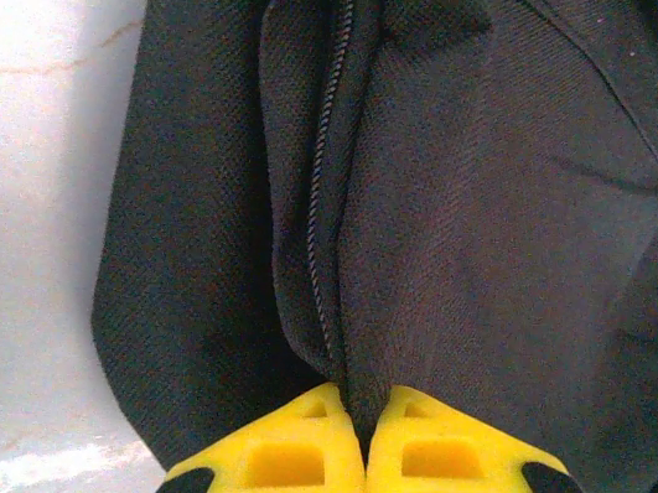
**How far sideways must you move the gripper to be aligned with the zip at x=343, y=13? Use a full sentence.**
The horizontal offset in the image from the tool tip to the zip at x=343, y=13 is 0.2in left.

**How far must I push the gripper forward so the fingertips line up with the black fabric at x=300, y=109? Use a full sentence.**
The axial distance from the jaws to the black fabric at x=300, y=109 is 1.1in.

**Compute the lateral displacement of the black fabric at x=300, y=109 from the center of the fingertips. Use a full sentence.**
Relative to the jaws, the side-to-side position of the black fabric at x=300, y=109 is 0.5in left.

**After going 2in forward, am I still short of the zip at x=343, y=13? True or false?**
False

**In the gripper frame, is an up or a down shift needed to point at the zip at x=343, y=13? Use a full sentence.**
In the gripper's own frame, pointing straight at the zip at x=343, y=13 requires the gripper to move up.

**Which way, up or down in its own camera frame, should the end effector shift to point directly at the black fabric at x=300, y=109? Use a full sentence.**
Pointing the TCP at the black fabric at x=300, y=109 means moving it in the image up.

